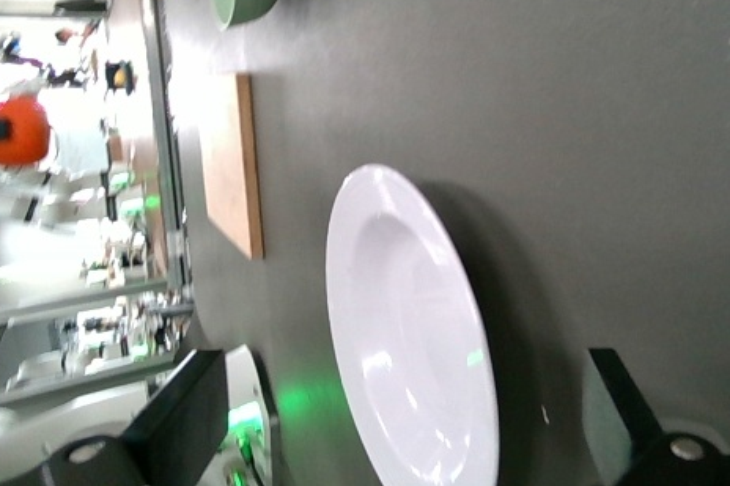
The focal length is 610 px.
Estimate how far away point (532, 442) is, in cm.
30.5
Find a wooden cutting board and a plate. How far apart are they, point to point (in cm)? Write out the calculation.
Wooden cutting board: at (225, 120), depth: about 82.2 cm
Plate: at (414, 360), depth: about 39.2 cm
Difference in the image plane: about 32.4 cm
Depth difference = 82.2 - 39.2 = 43.0 cm
Straight-line distance = sqrt(difference in the image plane^2 + depth difference^2) = sqrt(32.4^2 + 43.0^2) = 53.8 cm
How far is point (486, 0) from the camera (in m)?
0.305
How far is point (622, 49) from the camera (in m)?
0.232
